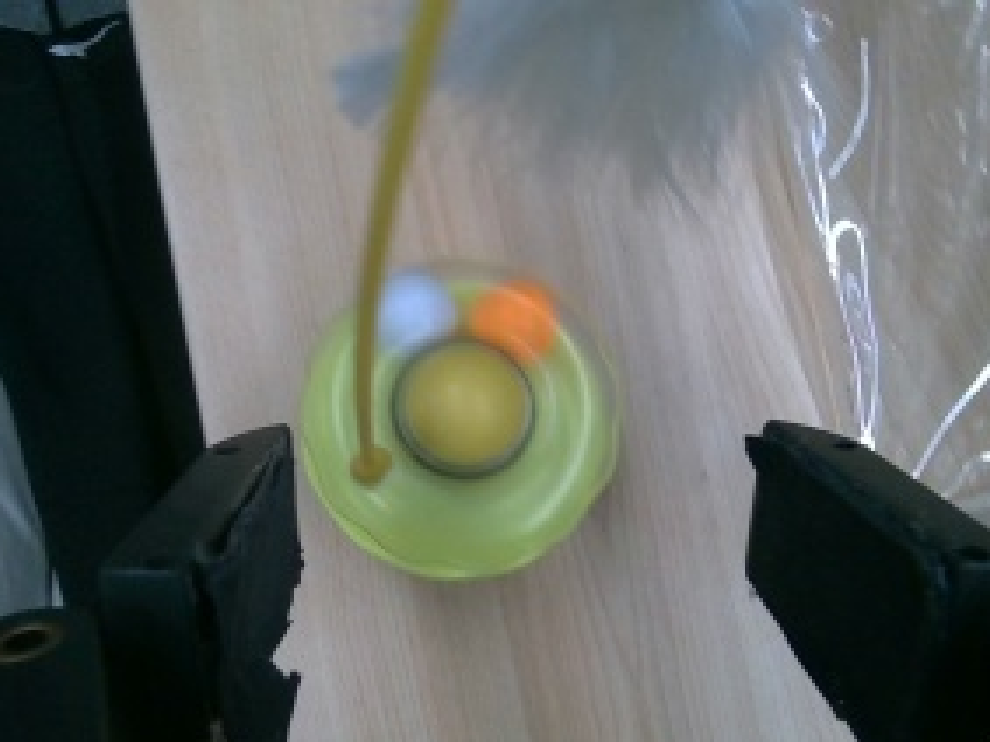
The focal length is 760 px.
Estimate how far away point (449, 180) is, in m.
0.27
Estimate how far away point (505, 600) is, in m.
0.25
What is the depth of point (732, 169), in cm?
27.4
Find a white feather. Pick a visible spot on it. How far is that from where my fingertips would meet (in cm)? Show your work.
Where the fingertips would meet: at (520, 463), depth ≈ 11.2 cm
White feather: at (606, 78), depth ≈ 27.4 cm
Forward = object depth - fingertip depth = 27.4 - 11.2 = 16.2 cm
Right of the fingertips ≈ 4.4 cm
Down from the fingertips ≈ -13.0 cm
Distance = sqrt(forward^2 + right^2 + down^2) = sqrt(16.2^2 + 4.4^2 + (-13.0)^2) = 21.2 cm
